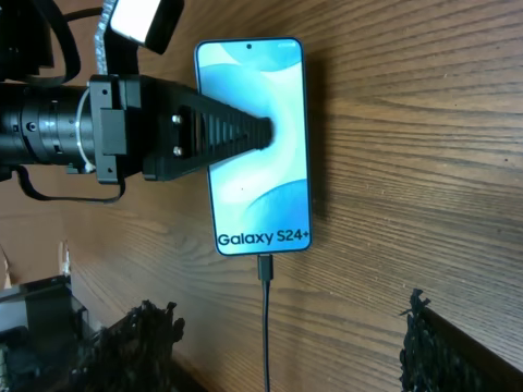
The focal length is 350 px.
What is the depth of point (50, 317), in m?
2.987
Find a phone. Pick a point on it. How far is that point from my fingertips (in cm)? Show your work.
Where the fingertips would meet: pixel (291, 324), depth ≈ 9.5 cm
Phone: pixel (250, 70), depth ≈ 24.4 cm
Forward = object depth - fingertip depth = 24.4 - 9.5 = 14.9 cm
Right of the fingertips ≈ -2.9 cm
Down from the fingertips ≈ -12.1 cm
Distance = sqrt(forward^2 + right^2 + down^2) = sqrt(14.9^2 + (-2.9)^2 + (-12.1)^2) = 19.4 cm
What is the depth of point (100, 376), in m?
0.061
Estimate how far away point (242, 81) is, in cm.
24.6
